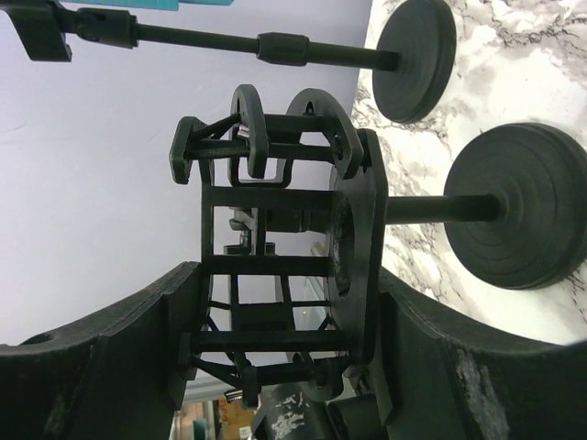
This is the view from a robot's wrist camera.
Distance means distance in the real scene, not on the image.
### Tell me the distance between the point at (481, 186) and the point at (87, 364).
Approximately 0.259 m.

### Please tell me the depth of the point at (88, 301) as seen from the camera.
Approximately 0.549 m.

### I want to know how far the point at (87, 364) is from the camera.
Approximately 0.063 m.

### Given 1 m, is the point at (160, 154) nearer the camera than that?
Yes.

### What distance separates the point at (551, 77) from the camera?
Approximately 0.214 m.

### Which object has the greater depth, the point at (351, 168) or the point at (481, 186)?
The point at (481, 186).

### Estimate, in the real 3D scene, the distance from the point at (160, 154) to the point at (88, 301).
Approximately 0.266 m.

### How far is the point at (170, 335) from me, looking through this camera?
Approximately 0.102 m.

